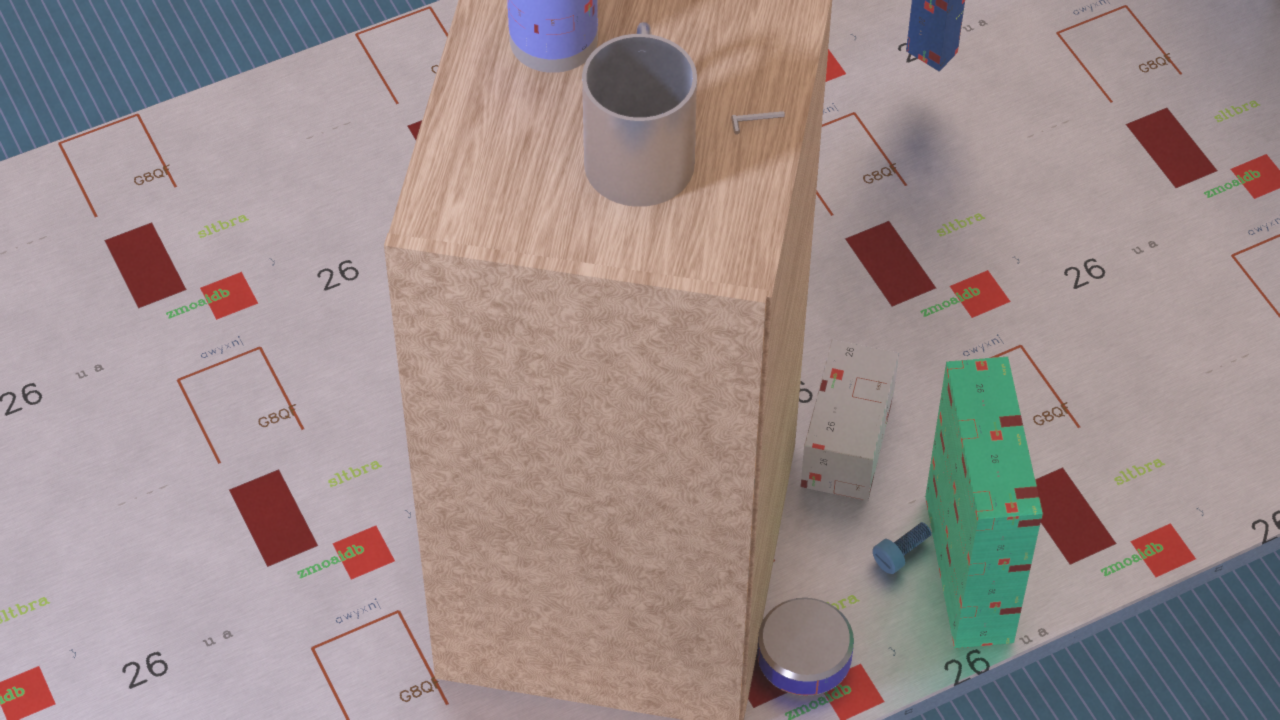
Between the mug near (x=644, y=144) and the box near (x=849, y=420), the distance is 2ft.
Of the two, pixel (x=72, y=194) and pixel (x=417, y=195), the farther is pixel (x=72, y=194).
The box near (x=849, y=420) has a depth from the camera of 9ft.
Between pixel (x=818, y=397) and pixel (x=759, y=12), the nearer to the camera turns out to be pixel (x=759, y=12).
